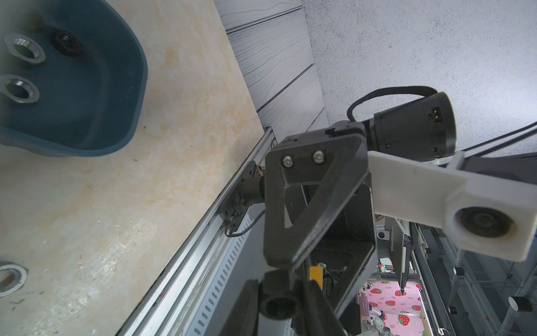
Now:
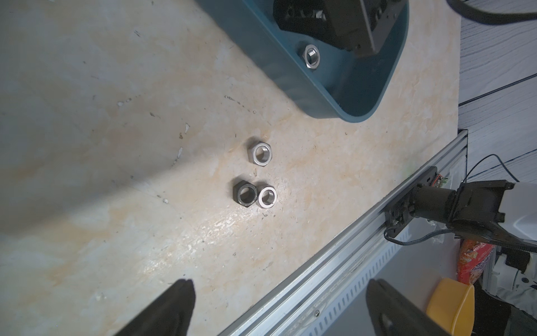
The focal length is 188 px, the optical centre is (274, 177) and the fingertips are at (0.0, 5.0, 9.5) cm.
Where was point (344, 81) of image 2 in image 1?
[103, 108]
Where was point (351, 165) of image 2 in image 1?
[158, 188]
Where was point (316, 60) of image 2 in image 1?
[32, 91]
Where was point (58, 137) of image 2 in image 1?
out of view
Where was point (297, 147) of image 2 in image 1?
[52, 196]
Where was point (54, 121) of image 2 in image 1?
out of view
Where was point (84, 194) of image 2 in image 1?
out of view
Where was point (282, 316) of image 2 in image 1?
out of view
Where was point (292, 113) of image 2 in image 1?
[20, 161]
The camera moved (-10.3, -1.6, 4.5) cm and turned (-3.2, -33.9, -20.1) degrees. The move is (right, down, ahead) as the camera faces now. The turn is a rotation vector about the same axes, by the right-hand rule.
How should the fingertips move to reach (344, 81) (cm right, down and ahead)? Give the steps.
Match in image 1: (103, 108)
Lens distortion: small
With the camera's turn undone = (103, 108) rotated by (3.2, 33.9, 20.1) degrees = (269, 87)
Disparity in x = 269 − 344 = -75 px
Pixels from centre = 269 − 274 = -5 px
Depth = (focal length × move right − pixels from centre × move ahead) ÷ disparity = (188 × (-10.3) − (-5) × 4.5) ÷ (-75) = (-1936.4 − (-22.5)) ÷ (-75) = -1913.9 ÷ (-75) = 25.5 cm
Right of the camera ≈ 9.4 cm
Down from the camera ≈ -12.3 cm
From the fingertips = (right, down, depth) − fingertips = (9.4, -12.3, 25.5) − (0.0, 5.0, 9.5) = (9.4, -17.3, 16.0) cm
Between the fingers? no
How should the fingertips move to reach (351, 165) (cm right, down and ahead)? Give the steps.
Match in image 1: (158, 188)
Lens distortion: small
With the camera's turn undone = (158, 188) rotated by (3.2, 33.9, 20.1) degrees = (284, 160)
Disparity in x = 284 − 351 = -67 px
Pixels from centre = 284 − 274 = 10 px
Depth = (focal length × move right − pixels from centre × move ahead) ÷ disparity = (188 × (-10.3) − 10 × 4.5) ÷ (-67) = (-1936.4 − 45) ÷ (-67) = -1981.4 ÷ (-67) = 29.6 cm
Right of the camera ≈ 12.0 cm
Down from the camera ≈ -1.8 cm
From the fingertips = (right, down, depth) − fingertips = (12.0, -1.8, 29.6) − (0.0, 5.0, 9.5) = (12.0, -6.8, 20.1) cm
Between the fingers? no
